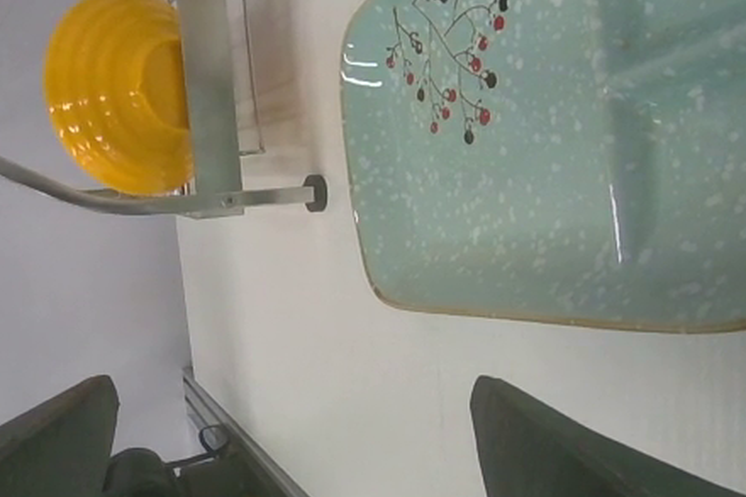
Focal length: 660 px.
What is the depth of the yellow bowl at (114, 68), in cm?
38.5
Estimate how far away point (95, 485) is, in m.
0.133
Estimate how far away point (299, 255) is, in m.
0.471
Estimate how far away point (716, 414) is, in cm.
18.5
